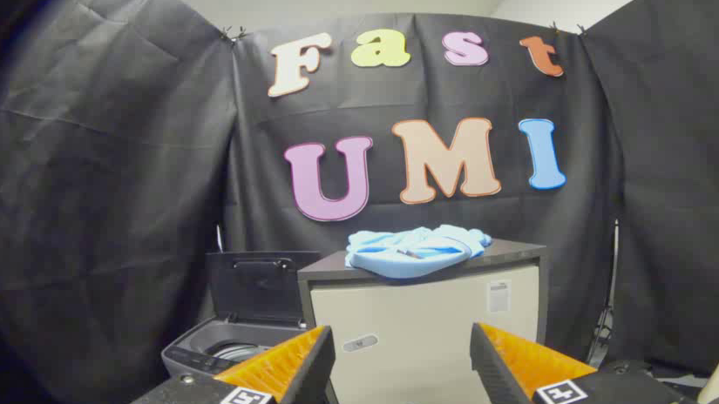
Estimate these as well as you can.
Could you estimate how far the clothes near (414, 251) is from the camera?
373 mm

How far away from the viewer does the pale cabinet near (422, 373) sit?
349 mm

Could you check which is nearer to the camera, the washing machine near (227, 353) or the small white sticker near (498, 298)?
the small white sticker

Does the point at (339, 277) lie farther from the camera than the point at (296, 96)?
no

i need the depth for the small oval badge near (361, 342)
363 mm

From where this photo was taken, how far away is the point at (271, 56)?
1028 mm

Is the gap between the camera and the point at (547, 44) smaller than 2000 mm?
yes

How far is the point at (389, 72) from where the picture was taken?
961 mm

